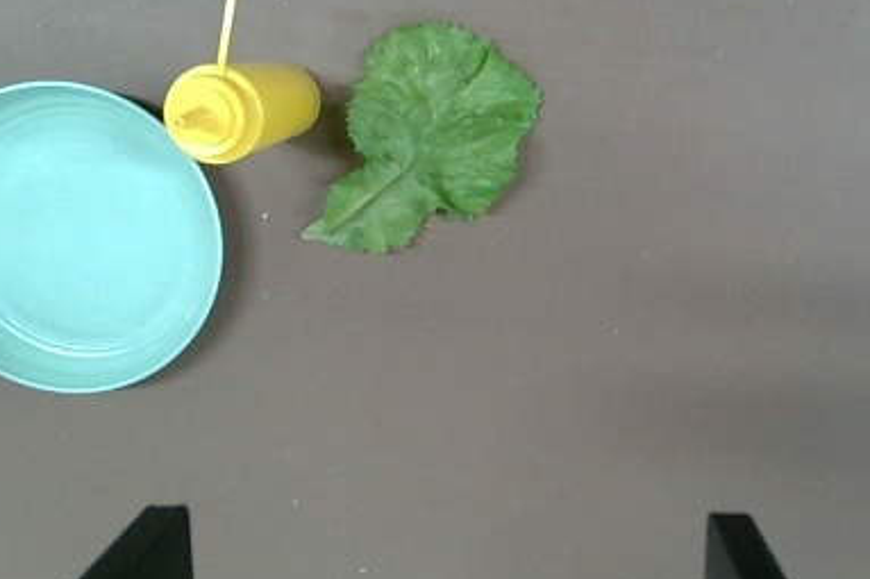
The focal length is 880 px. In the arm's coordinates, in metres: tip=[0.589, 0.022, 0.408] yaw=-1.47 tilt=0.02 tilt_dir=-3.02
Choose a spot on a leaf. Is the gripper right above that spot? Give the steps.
Leaf: pixel (441, 112)
Spot straight below the gripper: (491, 222)
Offset right in the image: about -0.029 m
Offset up in the image: about 0.071 m
Image right, in the arm's axes = (cos(yaw), sin(yaw)) = (cos(-1.47), sin(-1.47)) = (0.101, -0.995)
Image up, in the arm's axes = (-sin(yaw), cos(yaw)) = (0.995, 0.101)
Move = offset right * image right + offset up * image up = -0.029 * (0.101, -0.995) + 0.071 * (0.995, 0.101) = (0.068, 0.036) m
Goal = tip + move = (0.589, 0.022) + (0.068, 0.036) = (0.657, 0.058) m
Length of the move = sqrt(0.068^2 + 0.036^2) = 0.077 m
Lined up (within 0.02 m)? 0.077 >= 0.02, so no
